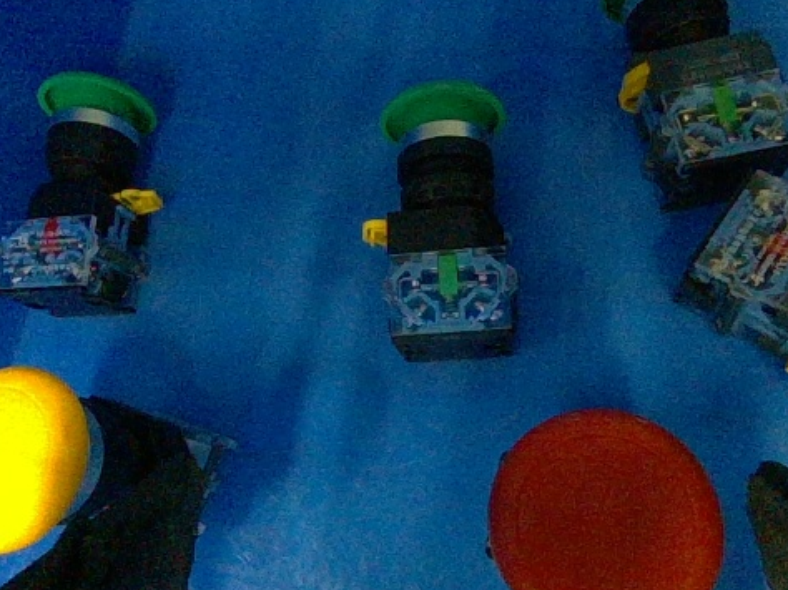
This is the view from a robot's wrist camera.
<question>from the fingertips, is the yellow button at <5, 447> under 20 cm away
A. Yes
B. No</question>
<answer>A</answer>
